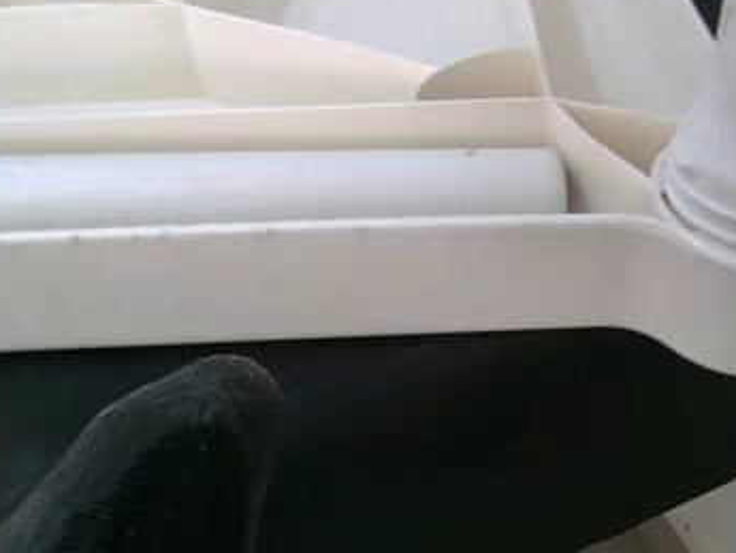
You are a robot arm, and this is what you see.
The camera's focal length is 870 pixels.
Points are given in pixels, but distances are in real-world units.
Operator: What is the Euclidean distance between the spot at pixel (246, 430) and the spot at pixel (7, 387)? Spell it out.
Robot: Eighteen centimetres
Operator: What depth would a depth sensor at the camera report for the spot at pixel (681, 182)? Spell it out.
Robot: Twenty centimetres
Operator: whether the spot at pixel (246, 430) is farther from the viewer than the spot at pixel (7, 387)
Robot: No
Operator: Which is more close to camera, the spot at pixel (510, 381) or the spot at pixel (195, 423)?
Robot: The spot at pixel (195, 423)
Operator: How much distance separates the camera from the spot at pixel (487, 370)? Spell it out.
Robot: Twenty-three centimetres
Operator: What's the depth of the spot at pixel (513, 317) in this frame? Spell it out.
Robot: Twenty-three centimetres
